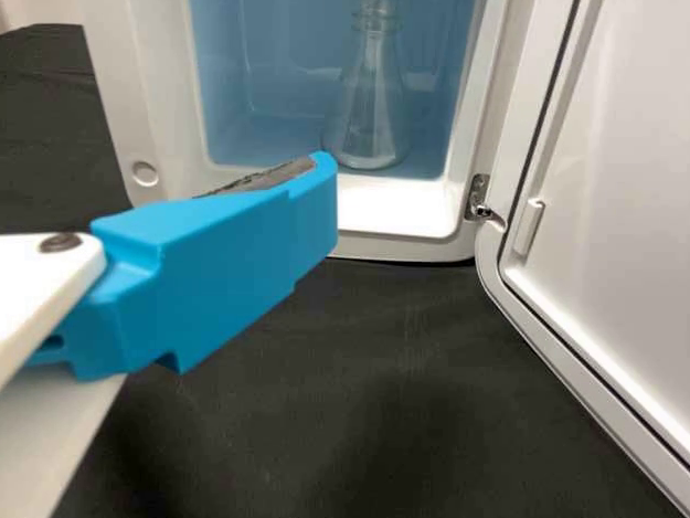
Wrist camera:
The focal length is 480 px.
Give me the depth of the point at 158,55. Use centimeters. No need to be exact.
approx. 31 cm
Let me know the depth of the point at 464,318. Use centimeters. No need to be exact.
approx. 31 cm
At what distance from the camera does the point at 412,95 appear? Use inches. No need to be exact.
approx. 19 in
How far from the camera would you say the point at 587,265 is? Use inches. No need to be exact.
approx. 10 in
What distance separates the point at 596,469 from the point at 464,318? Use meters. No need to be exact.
approx. 0.11 m
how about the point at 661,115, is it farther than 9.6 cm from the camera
yep
